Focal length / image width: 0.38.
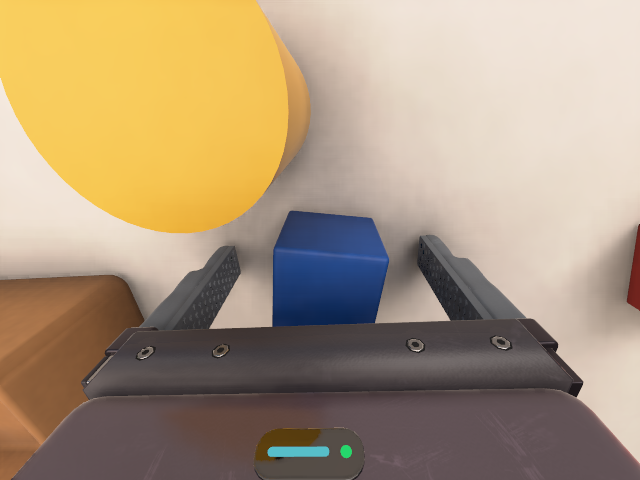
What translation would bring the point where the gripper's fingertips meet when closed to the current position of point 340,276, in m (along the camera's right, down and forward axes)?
(0.005, 0.007, -0.048)

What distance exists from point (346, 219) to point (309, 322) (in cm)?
5.9

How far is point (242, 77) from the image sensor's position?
0.192 ft

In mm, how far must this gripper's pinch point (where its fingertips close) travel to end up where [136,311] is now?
140

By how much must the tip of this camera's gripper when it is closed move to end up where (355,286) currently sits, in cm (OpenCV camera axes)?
(1.2, 1.2, -4.6)

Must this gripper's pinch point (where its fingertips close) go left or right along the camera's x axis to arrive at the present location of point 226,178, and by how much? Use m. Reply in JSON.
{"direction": "left", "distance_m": 0.028}

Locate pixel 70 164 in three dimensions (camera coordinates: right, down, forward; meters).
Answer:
(-0.064, -0.019, 0.068)

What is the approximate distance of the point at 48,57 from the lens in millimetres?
58

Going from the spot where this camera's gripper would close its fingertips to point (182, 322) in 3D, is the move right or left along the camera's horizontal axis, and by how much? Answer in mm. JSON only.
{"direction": "left", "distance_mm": 58}

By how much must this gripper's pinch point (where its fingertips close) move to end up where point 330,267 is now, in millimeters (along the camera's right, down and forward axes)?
(1, 3, -50)

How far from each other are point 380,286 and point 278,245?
0.05m

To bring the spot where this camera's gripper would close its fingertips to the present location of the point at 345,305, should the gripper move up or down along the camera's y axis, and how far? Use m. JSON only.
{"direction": "down", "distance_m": 0.021}

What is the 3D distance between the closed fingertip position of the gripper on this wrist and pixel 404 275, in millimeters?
54

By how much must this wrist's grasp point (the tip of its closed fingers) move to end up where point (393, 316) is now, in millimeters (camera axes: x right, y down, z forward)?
(48, 45, 24)

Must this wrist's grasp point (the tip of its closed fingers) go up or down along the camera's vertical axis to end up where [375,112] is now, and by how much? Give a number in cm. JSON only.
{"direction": "up", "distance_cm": 7.3}

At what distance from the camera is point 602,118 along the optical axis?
0.13 meters

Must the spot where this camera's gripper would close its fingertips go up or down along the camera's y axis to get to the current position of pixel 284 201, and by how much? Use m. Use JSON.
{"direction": "up", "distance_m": 0.032}

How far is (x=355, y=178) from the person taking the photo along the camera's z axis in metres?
0.15

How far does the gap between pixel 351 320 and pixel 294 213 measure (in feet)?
0.21

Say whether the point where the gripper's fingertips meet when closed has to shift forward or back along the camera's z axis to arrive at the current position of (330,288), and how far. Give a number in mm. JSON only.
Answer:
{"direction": "back", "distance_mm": 45}
